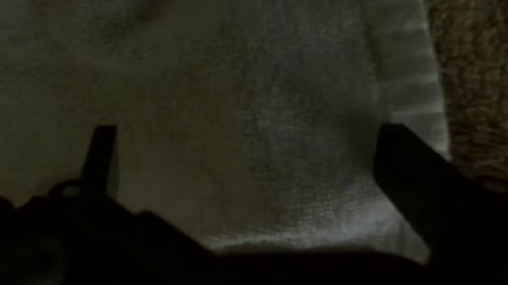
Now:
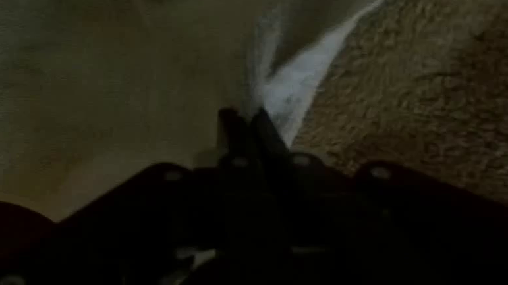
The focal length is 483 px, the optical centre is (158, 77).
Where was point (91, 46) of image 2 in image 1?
[40, 111]
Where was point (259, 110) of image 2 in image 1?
moved
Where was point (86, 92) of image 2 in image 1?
[44, 160]
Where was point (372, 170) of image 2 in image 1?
on the gripper
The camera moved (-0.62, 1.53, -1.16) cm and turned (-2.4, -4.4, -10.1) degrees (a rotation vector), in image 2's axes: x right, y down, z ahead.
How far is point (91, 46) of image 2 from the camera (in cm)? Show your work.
In image 1: (40, 111)
Lens distortion: small
Corrected for the turn = (40, 111) rotated by (2.4, 4.4, 10.1) degrees = (76, 73)
Parallax in y = 73 - 46 = 27 px
Pixels from centre = 73 - 77 = -4 px
Depth = (focal length × move down - pixels from centre × move ahead) / parallax = (483 × 1.53 - (-4) × (-1.16)) / 27 = (738.99 - 4.64) / 27 = 734.35 / 27 = 27.2 cm
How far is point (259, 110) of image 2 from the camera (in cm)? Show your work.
In image 1: it moved, so can't triangulate
Estimated depth ≈ 16.3 cm
